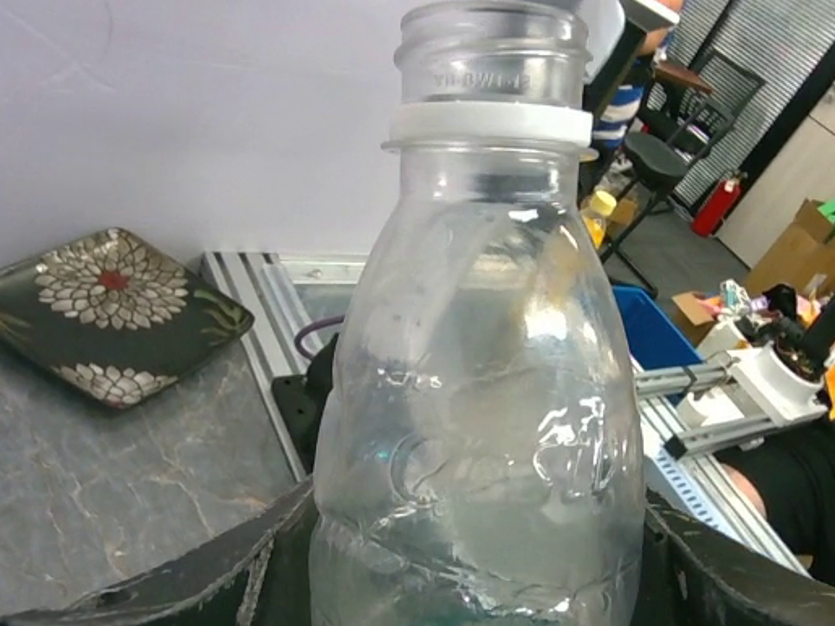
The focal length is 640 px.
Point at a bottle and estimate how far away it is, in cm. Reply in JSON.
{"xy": [480, 484], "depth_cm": 8.5}
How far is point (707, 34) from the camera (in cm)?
381.2
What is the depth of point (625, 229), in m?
3.054
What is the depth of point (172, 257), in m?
0.735
